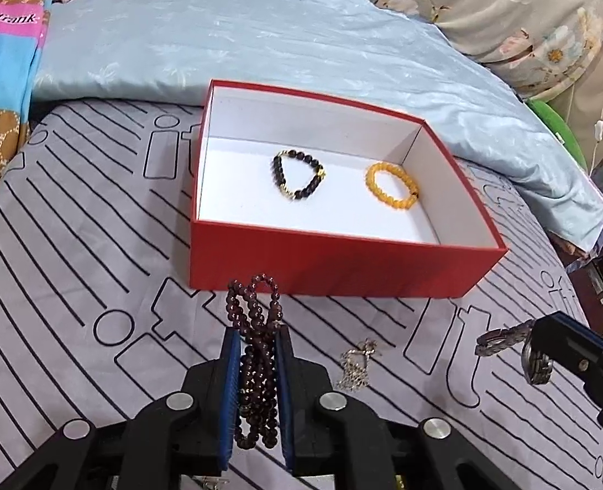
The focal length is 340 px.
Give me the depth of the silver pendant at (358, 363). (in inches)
Approx. 8.4 inches
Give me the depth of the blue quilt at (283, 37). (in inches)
Approx. 19.5 inches
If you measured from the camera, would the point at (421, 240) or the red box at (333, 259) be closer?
The red box at (333, 259)
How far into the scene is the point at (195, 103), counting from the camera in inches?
Approx. 13.4 inches
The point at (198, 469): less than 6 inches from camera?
Yes
